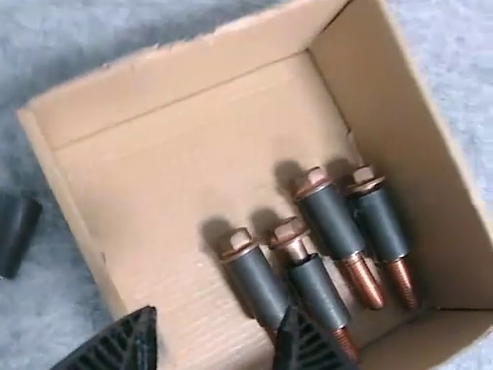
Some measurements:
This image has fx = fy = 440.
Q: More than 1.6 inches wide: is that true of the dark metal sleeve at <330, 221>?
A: No
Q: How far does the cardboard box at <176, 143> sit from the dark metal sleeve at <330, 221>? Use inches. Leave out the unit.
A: 3.2
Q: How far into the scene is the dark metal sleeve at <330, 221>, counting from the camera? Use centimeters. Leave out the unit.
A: 20.7
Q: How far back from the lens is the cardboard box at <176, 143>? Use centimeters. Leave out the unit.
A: 21.3
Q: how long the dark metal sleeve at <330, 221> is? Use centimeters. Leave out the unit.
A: 3.4
